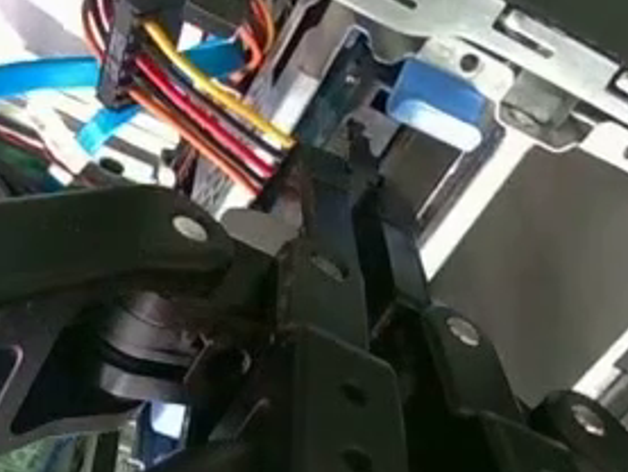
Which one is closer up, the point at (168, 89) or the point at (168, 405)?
The point at (168, 405)
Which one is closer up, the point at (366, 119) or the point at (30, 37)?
The point at (366, 119)
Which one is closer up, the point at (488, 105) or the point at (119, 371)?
The point at (119, 371)
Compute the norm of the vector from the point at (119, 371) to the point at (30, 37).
9.3in
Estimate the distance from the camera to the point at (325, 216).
5.2in
